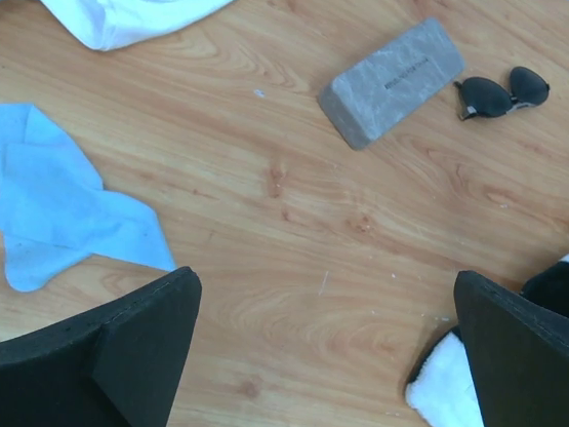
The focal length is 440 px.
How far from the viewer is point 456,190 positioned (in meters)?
0.451

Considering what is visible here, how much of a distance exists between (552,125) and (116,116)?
19.55 inches

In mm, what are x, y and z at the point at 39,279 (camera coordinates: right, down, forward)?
(-161, 44, 307)

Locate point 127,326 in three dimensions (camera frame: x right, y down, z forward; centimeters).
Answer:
(-3.4, 2.5, 10.1)

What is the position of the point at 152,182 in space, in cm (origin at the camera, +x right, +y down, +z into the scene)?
(-10.0, -2.4, 35.0)

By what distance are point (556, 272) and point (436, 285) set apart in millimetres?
116

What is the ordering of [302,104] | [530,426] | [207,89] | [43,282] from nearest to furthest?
1. [530,426]
2. [43,282]
3. [207,89]
4. [302,104]

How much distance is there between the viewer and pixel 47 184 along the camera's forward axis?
0.316 metres

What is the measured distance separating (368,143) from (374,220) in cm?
7.1

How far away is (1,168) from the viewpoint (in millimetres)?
316

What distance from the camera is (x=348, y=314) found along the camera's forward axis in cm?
38.0

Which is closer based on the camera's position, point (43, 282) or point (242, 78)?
point (43, 282)

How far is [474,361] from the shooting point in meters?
0.125

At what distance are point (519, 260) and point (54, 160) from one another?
445 millimetres

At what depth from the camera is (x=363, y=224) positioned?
404mm

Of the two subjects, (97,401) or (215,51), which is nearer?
(97,401)

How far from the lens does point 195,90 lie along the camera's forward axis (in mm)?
377

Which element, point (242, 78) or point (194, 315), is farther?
point (242, 78)

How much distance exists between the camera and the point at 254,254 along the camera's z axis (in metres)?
0.364

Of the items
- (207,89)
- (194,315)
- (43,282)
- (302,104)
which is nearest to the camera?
(194,315)

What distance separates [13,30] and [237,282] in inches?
9.67

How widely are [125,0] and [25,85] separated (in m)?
0.097

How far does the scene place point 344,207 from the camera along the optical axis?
0.401 meters
